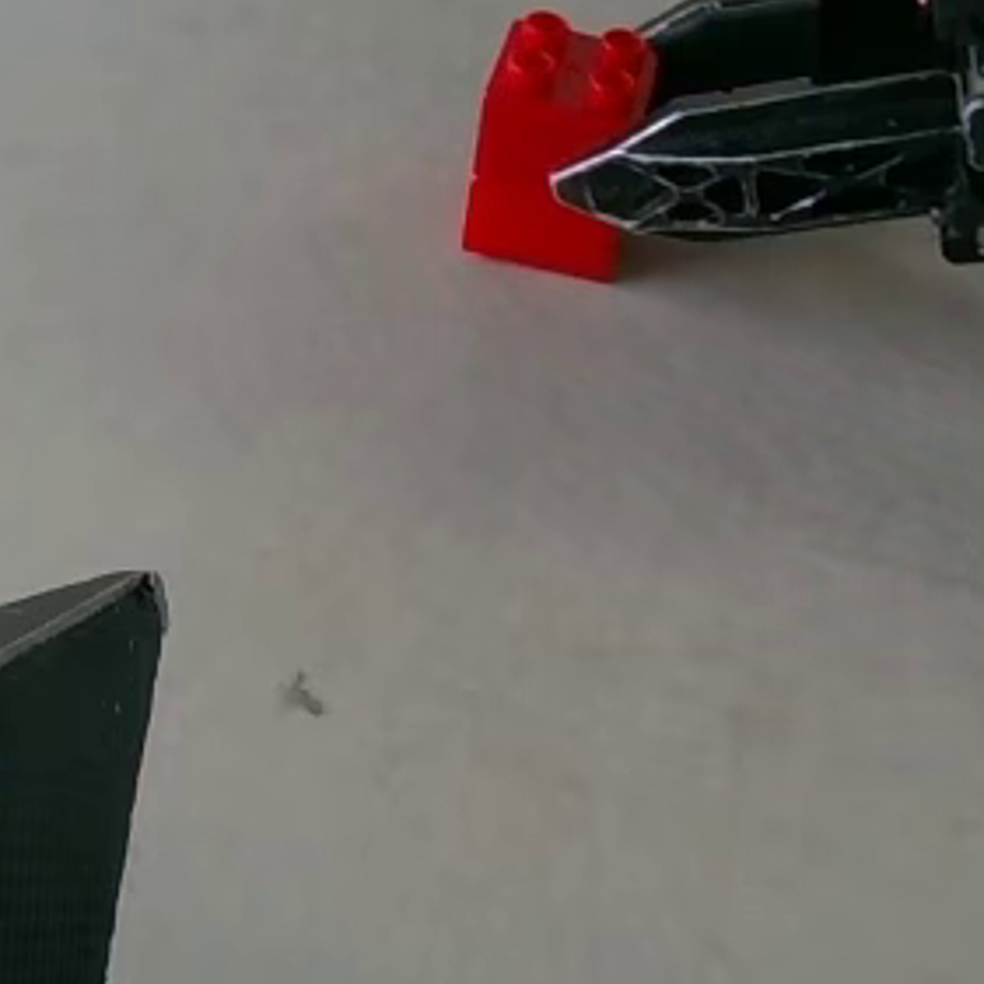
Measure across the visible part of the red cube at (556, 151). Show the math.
True span ≈ 4.6 cm
Opposite edges: (534, 266), (579, 33)
Apparent span = sqrt((579 - 534)^2 + (266 - 33)^2) = 237 px
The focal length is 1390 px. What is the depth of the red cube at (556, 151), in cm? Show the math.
Depth = focal length * true span / apparent span = 1390 * 4.6 / 237 = 27.0 cm
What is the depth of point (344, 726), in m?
0.204
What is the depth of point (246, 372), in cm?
25.3
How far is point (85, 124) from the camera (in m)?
0.300
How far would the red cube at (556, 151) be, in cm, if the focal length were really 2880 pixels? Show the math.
Depth = focal length * true span / apparent span = 2880 * 4.6 / 237 = 55.9 cm
